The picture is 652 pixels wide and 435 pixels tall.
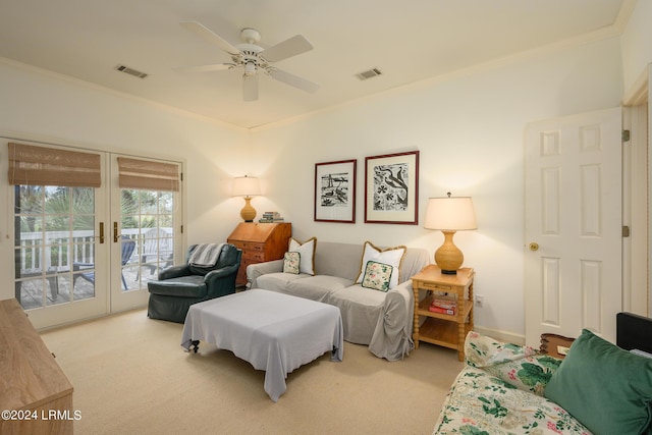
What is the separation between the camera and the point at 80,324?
11.2ft

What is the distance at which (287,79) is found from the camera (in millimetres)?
2645

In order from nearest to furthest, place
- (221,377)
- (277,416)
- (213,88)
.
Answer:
(277,416)
(221,377)
(213,88)

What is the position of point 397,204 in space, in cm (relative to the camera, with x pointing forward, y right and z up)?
(363, 87, 16)

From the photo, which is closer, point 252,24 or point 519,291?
point 252,24

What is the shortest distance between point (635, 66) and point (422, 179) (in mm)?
1837

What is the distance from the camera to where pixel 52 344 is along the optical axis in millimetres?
2896

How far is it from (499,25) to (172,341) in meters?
4.08

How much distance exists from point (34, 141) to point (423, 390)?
442 centimetres

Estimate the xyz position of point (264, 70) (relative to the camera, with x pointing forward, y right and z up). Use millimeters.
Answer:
(2621, -536, 1277)

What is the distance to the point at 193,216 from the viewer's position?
4.61 metres

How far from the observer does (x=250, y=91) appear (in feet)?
9.00

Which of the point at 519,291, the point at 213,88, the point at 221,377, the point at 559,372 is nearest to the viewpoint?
the point at 559,372

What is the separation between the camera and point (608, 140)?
96.0 inches

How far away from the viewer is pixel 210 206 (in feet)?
15.9

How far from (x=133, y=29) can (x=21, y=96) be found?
1693 millimetres

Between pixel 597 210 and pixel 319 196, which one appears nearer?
pixel 597 210

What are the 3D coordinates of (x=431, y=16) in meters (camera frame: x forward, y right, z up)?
(2.33, 0.82, 1.55)

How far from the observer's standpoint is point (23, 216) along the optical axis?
3150mm

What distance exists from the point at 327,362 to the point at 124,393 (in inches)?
59.3

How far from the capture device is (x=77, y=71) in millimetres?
3242

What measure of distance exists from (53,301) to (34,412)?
313 centimetres

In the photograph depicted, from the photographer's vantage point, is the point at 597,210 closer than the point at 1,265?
Yes
